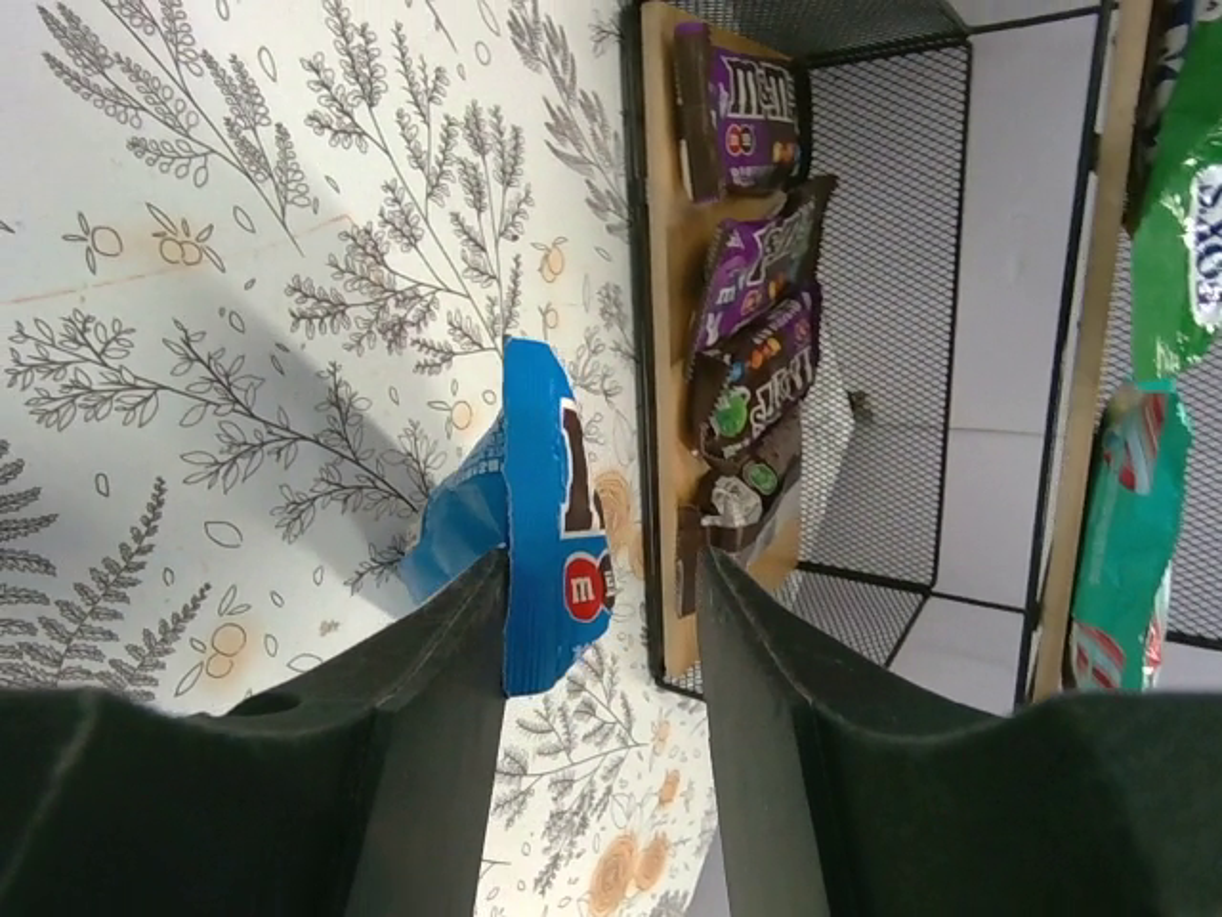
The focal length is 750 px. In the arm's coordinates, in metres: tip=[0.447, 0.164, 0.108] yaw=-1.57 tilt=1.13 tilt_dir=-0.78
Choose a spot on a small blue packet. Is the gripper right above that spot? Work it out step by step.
Small blue packet: pixel (524, 495)
Spot straight below the gripper: (321, 505)
Error right in the picture ≈ -0.015 m, after correcting for the viewing angle (in raw pixels, the point is right of the landing spot)
Error up in the picture ≈ 0.015 m
Picture right, in the arm's axes = (cos(yaw), sin(yaw)) = (cos(-1.57), sin(-1.57)) = (0.001, -1.000)
Picture up, in the arm's axes = (-sin(yaw), cos(yaw)) = (1.000, 0.001)
Move = error right × picture right + error up × picture up = -0.015 × (0.001, -1.000) + 0.015 × (1.000, 0.001) = (0.015, 0.015) m
Target = tip + move = (0.447, 0.164) + (0.015, 0.015) = (0.462, 0.179) m
Length of the move = √(0.015² + 0.015²) = 0.021 m
Lined up (within 0.02 m)? 0.021 ≥ 0.02, so no
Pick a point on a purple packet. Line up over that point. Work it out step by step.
Purple packet: pixel (745, 113)
Spot straight below the gripper: (321, 505)
Error right in the picture ≈ 0.184 m
Error up in the picture ≈ 0.135 m
Picture right, in the arm's axes = (cos(yaw), sin(yaw)) = (cos(-1.57), sin(-1.57)) = (0.001, -1.000)
Picture up, in the arm's axes = (-sin(yaw), cos(yaw)) = (1.000, 0.001)
Move = error right × picture right + error up × picture up = 0.184 × (0.001, -1.000) + 0.135 × (1.000, 0.001) = (0.135, -0.184) m
Target = tip + move = (0.447, 0.164) + (0.135, -0.184) = (0.582, -0.020) m
Length of the move = √(0.135² + (-0.184)²) = 0.228 m
Lined up already (within 0.02 m)? 0.228 ≥ 0.02, so no
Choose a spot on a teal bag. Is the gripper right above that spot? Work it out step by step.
Teal bag: pixel (1135, 505)
Spot straight below the gripper: (321, 505)
Error right in the picture ≈ 0.162 m
Error up in the picture ≈ -0.008 m
Picture right, in the arm's axes = (cos(yaw), sin(yaw)) = (cos(-1.57), sin(-1.57)) = (0.001, -1.000)
Picture up, in the arm's axes = (-sin(yaw), cos(yaw)) = (1.000, 0.001)
Move = error right × picture right + error up × picture up = 0.162 × (0.001, -1.000) + (-0.008) × (1.000, 0.001) = (-0.008, -0.162) m
Target = tip + move = (0.447, 0.164) + (-0.008, -0.162) = (0.439, 0.002) m
Length of the move = √((-0.008)² + (-0.162)²) = 0.162 m
Lined up (within 0.02 m)? 0.162 ≥ 0.02, so no
